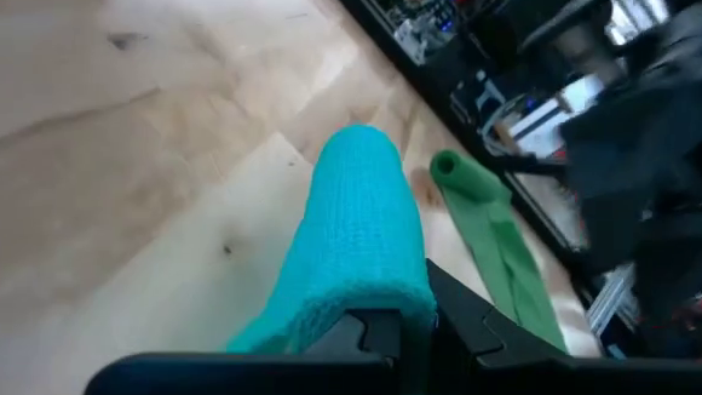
Determine the additional camera distance of the surface at x=384, y=93 over the surface at x=46, y=118. No need to be exact. Write numbers in words.
seventeen centimetres
Can you tell me whether the surface at x=196, y=269 or the surface at x=477, y=212 is closer to the camera?
the surface at x=196, y=269
The surface at x=338, y=194 is how far from the surface at x=384, y=93? No need to be exact. Write numbers in words.
eighteen centimetres
Depth ordering question: the surface at x=297, y=149 in front of the surface at x=338, y=194 relative to the camera? Write 1 for yes and 0 for no.
0
Distance of the surface at x=379, y=313 from the lens? No need to be exact. Write numbers in words.
seven centimetres
Could you tell me how far apart the surface at x=46, y=118 and the surface at x=379, y=313 really are? No need to be exact. Write numbers in words.
nine centimetres
Now find how far the surface at x=477, y=212 is from the surface at x=297, y=149. No need to be exact. Write numbers in words.
sixteen centimetres
